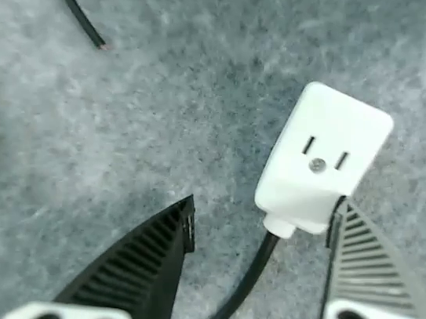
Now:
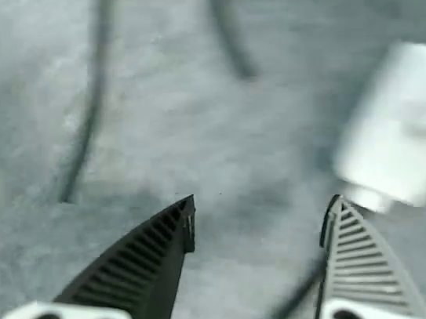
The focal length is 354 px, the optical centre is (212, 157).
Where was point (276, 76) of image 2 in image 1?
[124, 42]
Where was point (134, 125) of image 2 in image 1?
[7, 110]
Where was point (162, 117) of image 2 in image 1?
[30, 99]
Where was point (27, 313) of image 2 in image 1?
on the gripper
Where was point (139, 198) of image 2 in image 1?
[24, 181]
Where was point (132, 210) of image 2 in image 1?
[21, 193]
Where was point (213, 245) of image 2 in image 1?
[101, 216]
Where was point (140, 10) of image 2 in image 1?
out of view
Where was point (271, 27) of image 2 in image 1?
out of view
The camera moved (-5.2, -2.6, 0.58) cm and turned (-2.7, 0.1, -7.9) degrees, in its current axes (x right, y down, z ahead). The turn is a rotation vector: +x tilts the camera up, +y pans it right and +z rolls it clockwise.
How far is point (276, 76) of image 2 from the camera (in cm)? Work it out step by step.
Match in image 1: (124, 42)
Lens distortion: small
With the camera's turn undone = (124, 42) rotated by (2.7, -0.1, 7.9) degrees = (140, 12)
Shift in x = 140 − 276 = -136 px
Pixels from centre = 140 − 212 = -72 px
Depth = (focal length × move right − pixels from centre × move ahead) ÷ shift = (354 × (-5.2) − (-72) × 0.58) ÷ (-136) = (-1840.8 − (-41.76)) ÷ (-136) = -1799.04 ÷ (-136) = 13.2 cm
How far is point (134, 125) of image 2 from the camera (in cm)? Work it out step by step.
Match in image 1: (7, 110)
Lens distortion: small
With the camera's turn undone = (7, 110) rotated by (2.7, -0.1, 7.9) degrees = (14, 65)
Shift in x = 14 − 134 = -120 px
Pixels from centre = 14 − 212 = -198 px
Depth = (focal length × move right − pixels from centre × move ahead) ÷ shift = (354 × (-5.2) − (-198) × 0.58) ÷ (-120) = (-1840.8 − (-114.84)) ÷ (-120) = -1725.96 ÷ (-120) = 14.4 cm
